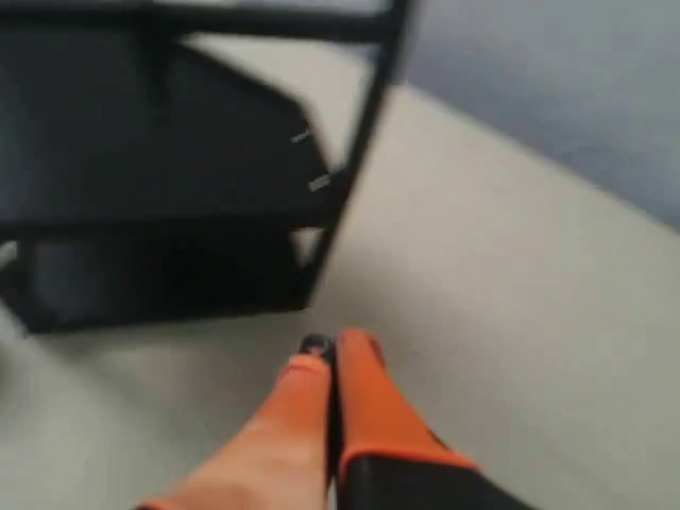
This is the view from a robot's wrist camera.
### depth check: the spot at x=368, y=441 vs the rack at x=159, y=159, which is farther
The rack at x=159, y=159 sits farther back.

### What's the distance to the spot at x=168, y=19 from the camera position, in cm?
Roughly 21.9cm.

### I'd like the distance from the camera to the spot at x=495, y=251. (Unit: cm)
Estimated at 58.1cm.

